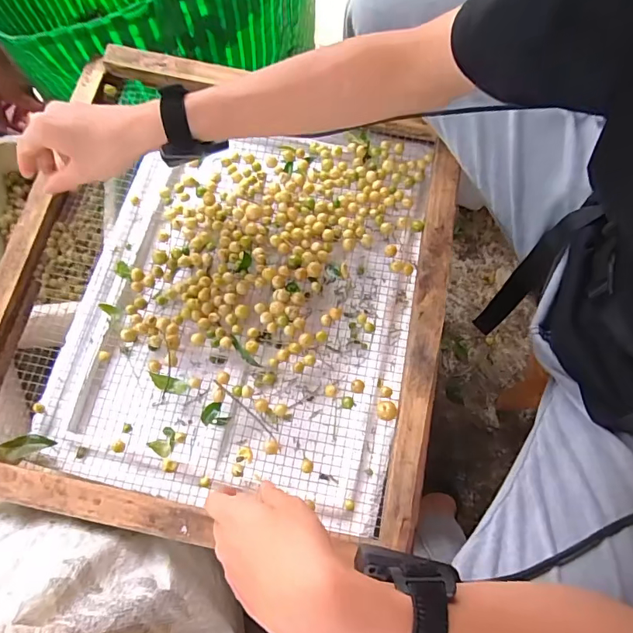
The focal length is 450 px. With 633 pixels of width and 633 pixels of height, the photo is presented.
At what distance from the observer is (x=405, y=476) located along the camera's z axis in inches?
16.24

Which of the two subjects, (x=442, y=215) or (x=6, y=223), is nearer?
(x=442, y=215)

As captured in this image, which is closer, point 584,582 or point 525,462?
point 584,582

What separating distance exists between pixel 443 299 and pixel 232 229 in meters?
0.262

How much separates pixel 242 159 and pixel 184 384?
0.979 feet

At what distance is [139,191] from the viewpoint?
1.865 ft

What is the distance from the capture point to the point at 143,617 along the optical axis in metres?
0.351

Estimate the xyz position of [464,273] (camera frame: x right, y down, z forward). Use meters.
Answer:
(0.309, -0.087, 0.939)

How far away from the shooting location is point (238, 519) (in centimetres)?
28.6

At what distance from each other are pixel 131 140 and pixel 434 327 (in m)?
0.337

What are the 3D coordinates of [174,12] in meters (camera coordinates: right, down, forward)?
(-0.197, -0.420, 0.651)

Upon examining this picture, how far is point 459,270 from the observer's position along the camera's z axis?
37.08 inches

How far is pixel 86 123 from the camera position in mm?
411

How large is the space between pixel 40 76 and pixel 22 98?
250 mm

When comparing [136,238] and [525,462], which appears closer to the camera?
[525,462]

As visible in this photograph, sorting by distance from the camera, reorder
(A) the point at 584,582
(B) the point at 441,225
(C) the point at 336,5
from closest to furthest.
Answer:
(A) the point at 584,582
(B) the point at 441,225
(C) the point at 336,5

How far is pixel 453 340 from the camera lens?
89.1cm

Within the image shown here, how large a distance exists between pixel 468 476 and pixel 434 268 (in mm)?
501

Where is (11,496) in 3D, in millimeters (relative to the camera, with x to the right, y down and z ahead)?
(-290, 173, 421)

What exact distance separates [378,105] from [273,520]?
0.347m

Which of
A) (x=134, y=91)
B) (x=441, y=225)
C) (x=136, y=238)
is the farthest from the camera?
(x=134, y=91)

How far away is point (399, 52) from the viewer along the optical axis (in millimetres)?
364

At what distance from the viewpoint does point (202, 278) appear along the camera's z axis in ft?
1.717
